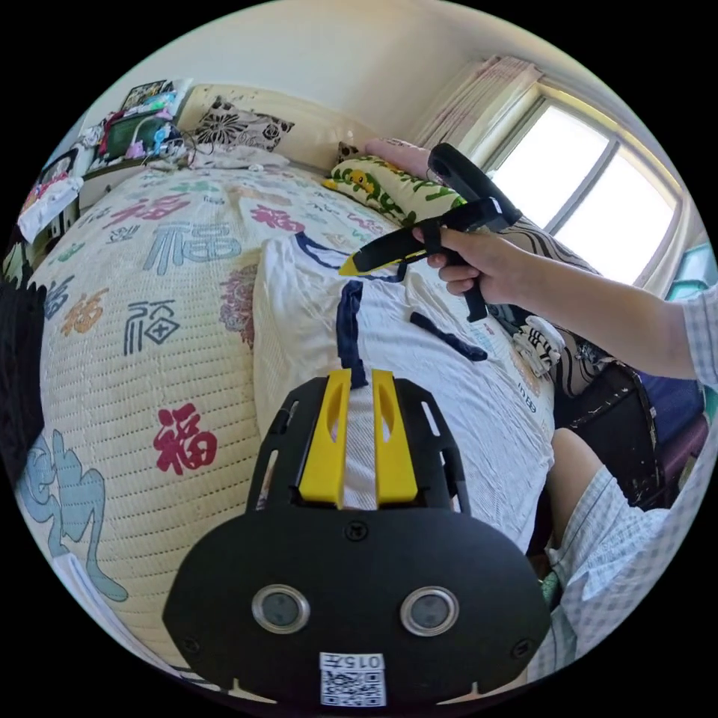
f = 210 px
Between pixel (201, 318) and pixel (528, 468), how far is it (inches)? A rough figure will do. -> It's about 21 inches.
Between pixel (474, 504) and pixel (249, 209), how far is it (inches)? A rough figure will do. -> It's about 26 inches.
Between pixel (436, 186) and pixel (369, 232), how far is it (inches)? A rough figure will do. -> It's about 31 inches.
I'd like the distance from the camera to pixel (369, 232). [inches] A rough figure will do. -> 24 inches.
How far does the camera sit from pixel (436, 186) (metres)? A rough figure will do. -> Approximately 0.91 metres.
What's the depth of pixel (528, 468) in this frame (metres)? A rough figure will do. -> Its depth is about 0.29 metres.
